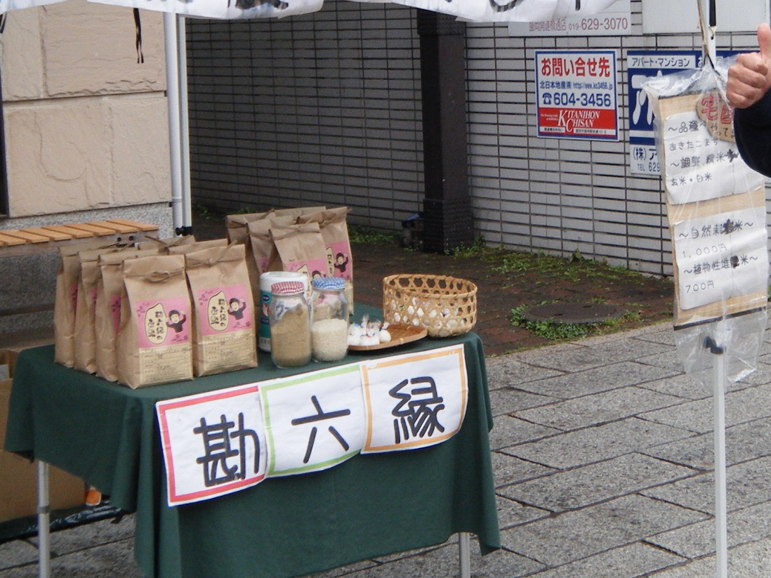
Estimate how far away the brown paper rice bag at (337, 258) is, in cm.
453.1
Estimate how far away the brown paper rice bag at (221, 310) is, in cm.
403.5
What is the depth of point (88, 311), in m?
4.137
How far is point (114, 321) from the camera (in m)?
4.016
